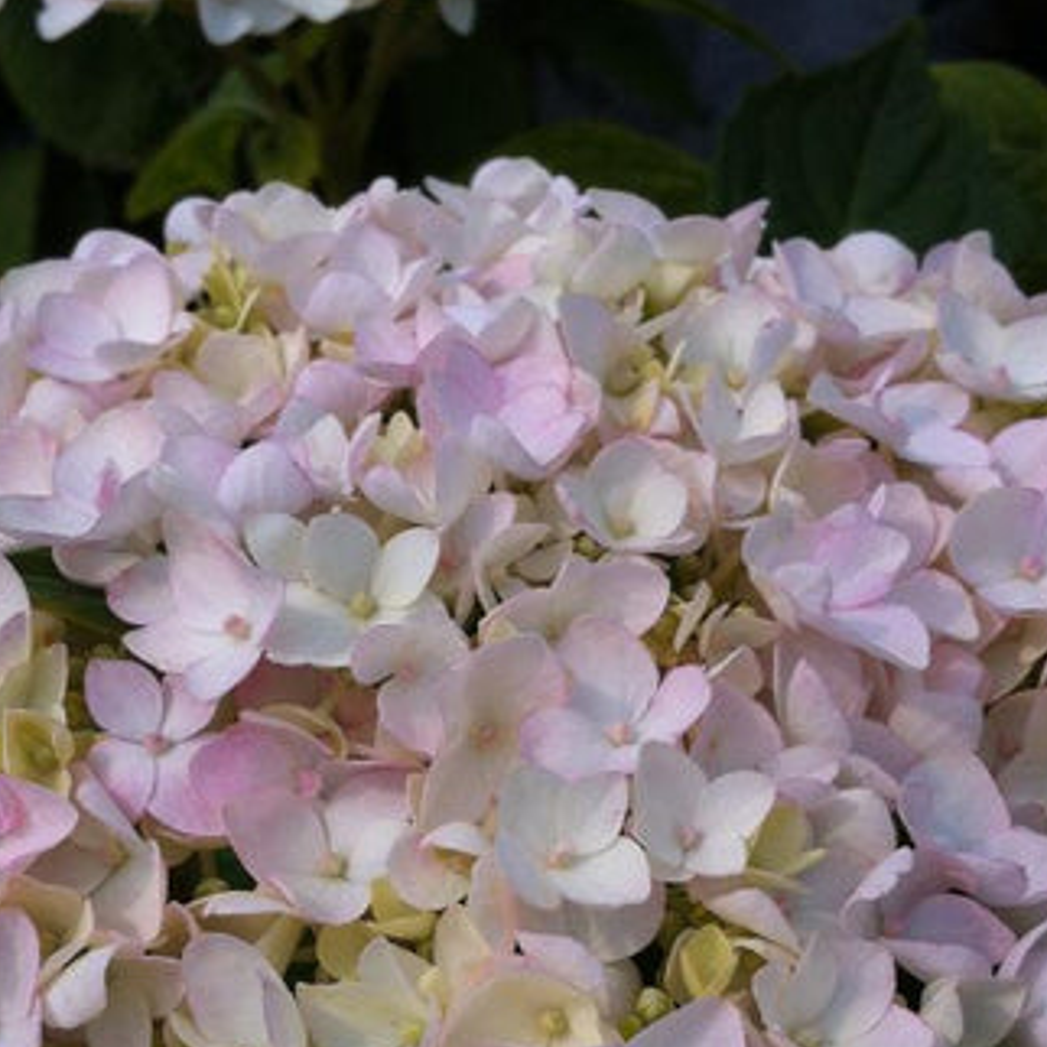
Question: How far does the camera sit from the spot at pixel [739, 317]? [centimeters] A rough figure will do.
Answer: 42

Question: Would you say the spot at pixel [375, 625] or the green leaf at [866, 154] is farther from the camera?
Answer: green leaf at [866, 154]

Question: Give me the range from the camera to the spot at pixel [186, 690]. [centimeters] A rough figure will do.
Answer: 39

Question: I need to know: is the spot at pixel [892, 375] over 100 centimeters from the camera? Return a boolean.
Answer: false

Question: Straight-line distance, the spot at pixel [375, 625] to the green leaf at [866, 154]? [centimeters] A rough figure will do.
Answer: 22

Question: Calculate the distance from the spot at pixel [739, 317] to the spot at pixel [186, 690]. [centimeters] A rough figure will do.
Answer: 9

